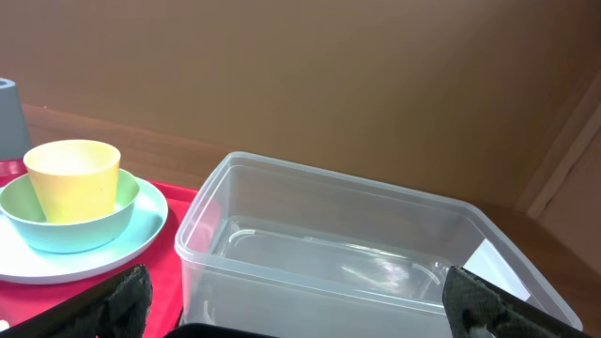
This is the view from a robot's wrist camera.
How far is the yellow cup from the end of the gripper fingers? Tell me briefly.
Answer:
About 311 mm from the yellow cup.
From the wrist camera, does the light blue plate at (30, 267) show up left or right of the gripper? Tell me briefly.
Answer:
Left!
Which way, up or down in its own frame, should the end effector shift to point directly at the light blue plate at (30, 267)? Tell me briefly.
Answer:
Go down.
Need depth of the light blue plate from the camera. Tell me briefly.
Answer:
Estimated at 273 mm.
